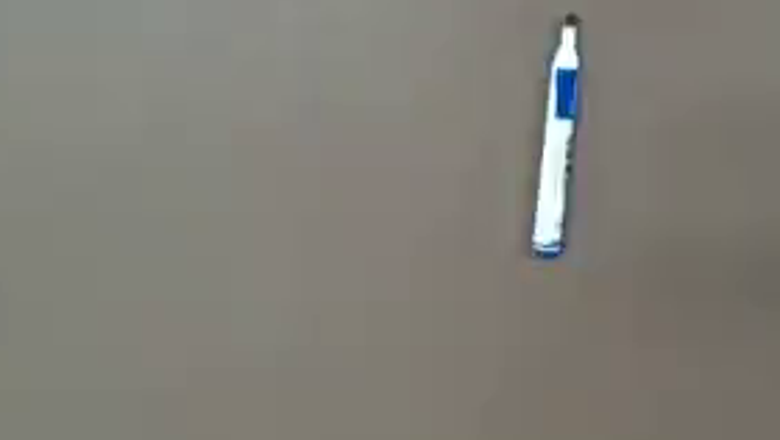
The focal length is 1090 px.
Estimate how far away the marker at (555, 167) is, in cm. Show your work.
Actual span ≈ 13.9 cm
Endpoints: (546, 258), (571, 14)
Span in pixels = √((571 - 546)² + (258 - 14)²) = 245 px
Depth = focal length × actual span / span in pixels = 1090 × 13.9 / 245 = 61.8 cm
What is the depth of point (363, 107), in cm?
62.0
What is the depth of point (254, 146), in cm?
62.4
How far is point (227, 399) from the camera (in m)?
0.64
